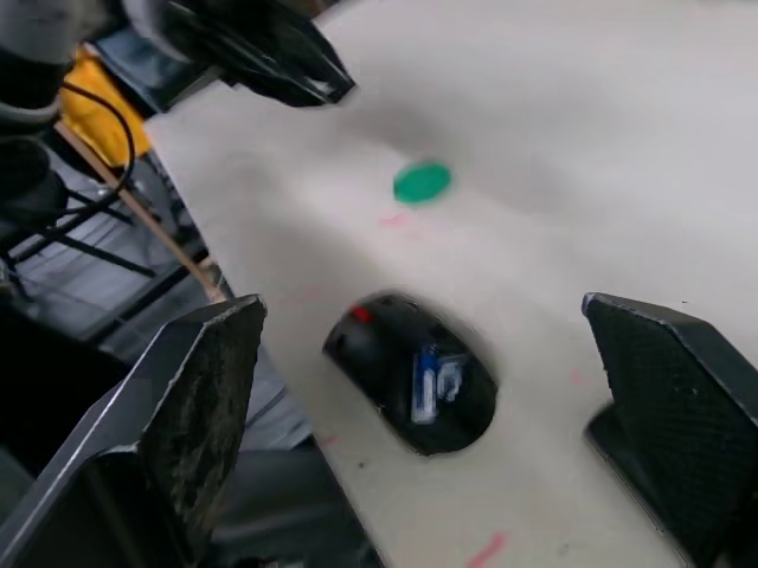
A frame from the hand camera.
How far from the camera would you say the green disc is? 13.5 inches
0.71 inches: is the green disc wider than that? Write 1 for yes and 0 for no. 1
